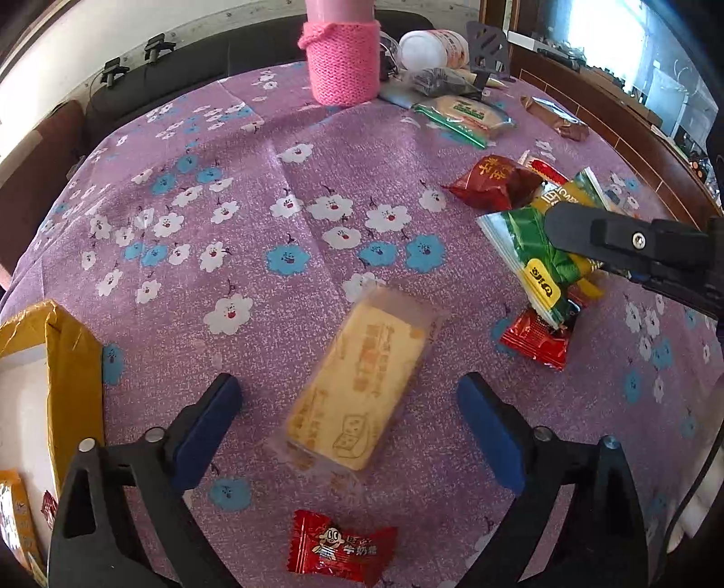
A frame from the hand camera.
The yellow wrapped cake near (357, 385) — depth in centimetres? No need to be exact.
10
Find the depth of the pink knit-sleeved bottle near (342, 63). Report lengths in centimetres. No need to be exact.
20
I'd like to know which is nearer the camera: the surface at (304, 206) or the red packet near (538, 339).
red packet near (538, 339)
